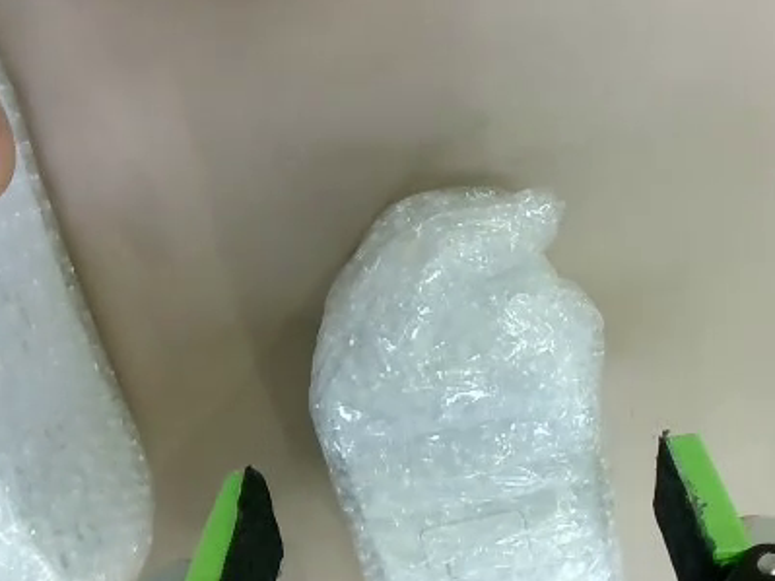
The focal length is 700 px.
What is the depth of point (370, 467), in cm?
12.7
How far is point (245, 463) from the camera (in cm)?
21.2
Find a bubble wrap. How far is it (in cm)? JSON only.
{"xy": [457, 368], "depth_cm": 12.0}
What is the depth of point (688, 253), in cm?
20.3
